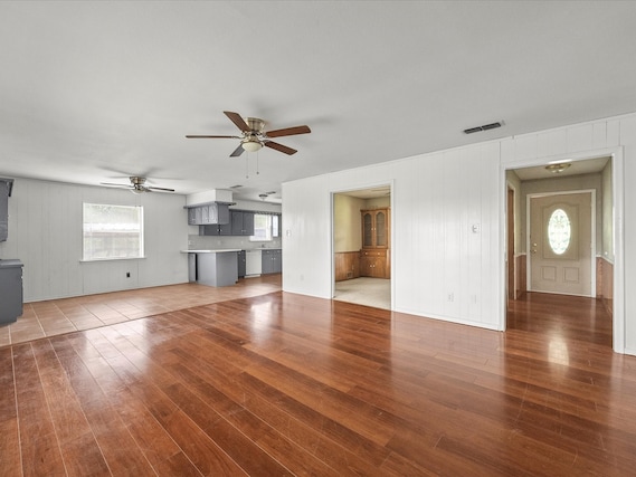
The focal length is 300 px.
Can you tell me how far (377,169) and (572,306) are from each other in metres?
4.07

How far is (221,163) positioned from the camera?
16.4 ft

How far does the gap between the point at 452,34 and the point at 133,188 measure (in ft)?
21.8

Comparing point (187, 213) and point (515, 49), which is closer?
point (515, 49)

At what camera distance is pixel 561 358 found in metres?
3.11

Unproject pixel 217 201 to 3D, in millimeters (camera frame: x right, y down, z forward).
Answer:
(-2643, -959, 7607)

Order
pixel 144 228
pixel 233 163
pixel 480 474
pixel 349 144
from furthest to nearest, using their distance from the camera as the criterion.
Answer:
pixel 144 228 → pixel 233 163 → pixel 349 144 → pixel 480 474

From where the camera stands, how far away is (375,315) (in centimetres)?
469

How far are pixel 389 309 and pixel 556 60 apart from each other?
3.78 metres

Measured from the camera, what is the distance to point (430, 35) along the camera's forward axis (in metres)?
1.91

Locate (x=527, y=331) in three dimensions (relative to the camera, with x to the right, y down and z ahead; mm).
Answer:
(2678, 1197, 3964)

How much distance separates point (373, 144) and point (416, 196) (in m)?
1.17

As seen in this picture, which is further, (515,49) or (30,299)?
(30,299)

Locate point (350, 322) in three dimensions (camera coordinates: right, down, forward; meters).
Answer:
(0.45, 1.21, 4.31)

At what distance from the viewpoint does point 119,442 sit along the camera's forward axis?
1.75 meters

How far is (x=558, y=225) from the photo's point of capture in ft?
21.1

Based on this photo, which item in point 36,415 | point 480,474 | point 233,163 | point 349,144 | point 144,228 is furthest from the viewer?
point 144,228

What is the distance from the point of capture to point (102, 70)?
7.08 ft

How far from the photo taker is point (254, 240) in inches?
392

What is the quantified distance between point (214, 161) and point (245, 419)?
397 cm

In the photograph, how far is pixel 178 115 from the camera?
118 inches

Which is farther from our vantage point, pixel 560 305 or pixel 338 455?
pixel 560 305

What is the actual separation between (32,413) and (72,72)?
2.53 m
